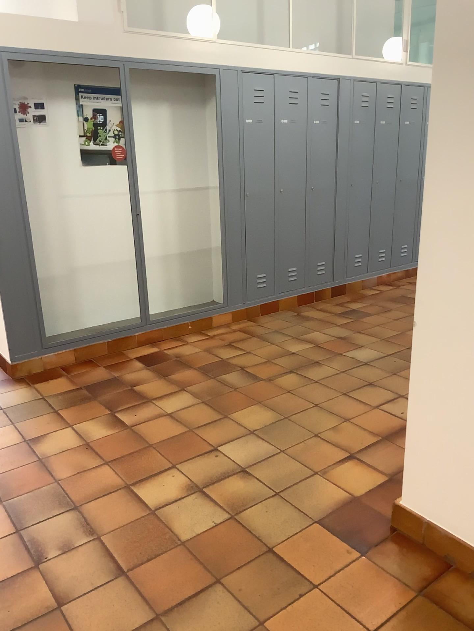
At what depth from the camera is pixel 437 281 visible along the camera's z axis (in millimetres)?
1789

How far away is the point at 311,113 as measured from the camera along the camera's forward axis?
4.95m

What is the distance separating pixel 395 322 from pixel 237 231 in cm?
161

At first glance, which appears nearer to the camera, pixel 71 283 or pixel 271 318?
pixel 71 283

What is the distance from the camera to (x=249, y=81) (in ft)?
14.7

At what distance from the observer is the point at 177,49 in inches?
157

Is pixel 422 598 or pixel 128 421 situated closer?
pixel 422 598

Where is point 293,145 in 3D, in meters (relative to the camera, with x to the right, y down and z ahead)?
(0.54, -1.54, 4.93)

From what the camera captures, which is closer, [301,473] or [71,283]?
[301,473]

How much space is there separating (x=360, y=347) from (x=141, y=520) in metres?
2.39

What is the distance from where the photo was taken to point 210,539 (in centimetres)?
211

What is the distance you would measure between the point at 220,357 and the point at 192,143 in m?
2.01

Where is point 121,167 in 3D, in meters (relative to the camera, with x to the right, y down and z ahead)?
(-0.94, -1.15, 4.28)

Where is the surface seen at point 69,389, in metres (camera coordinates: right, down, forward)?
(-1.12, 0.54, 3.51)

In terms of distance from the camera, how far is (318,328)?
4582 mm

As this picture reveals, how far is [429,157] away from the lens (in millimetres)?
1725

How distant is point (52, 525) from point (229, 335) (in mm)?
2451

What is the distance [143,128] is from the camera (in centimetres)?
432

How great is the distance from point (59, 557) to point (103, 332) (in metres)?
2.51

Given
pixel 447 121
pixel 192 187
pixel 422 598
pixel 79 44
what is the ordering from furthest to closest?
pixel 192 187 > pixel 79 44 > pixel 422 598 > pixel 447 121

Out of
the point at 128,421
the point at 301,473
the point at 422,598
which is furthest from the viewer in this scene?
the point at 128,421

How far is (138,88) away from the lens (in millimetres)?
4219

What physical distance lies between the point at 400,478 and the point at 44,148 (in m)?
3.33
